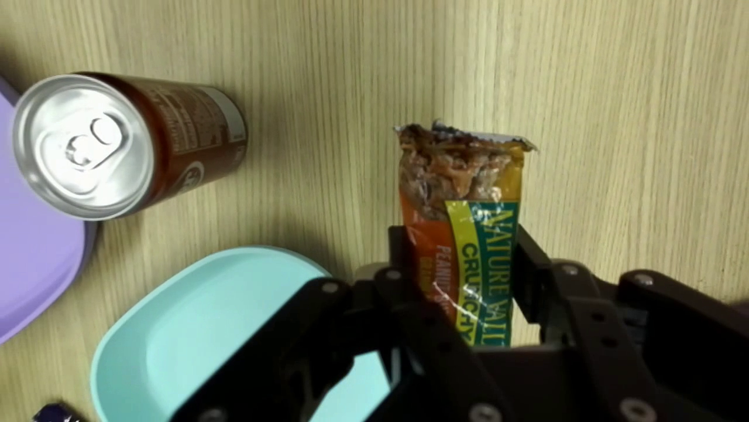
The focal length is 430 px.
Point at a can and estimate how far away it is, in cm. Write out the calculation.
Pixel: (126, 139)
Endpoints: (120, 216), (136, 78)
Size in pixels = √((136 - 120)² + (216 - 78)²) = 139 px
True size ≈ 5.4 cm
Distance from the camera = focal length × true size / size in pixels = 430 × 5.4 / 139 = 16.7 cm
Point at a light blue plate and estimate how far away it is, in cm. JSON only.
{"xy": [162, 350], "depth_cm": 29.3}
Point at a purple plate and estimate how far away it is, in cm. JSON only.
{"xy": [45, 239], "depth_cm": 27.6}
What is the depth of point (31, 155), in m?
0.16
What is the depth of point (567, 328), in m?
0.10
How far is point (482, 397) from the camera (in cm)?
7.1
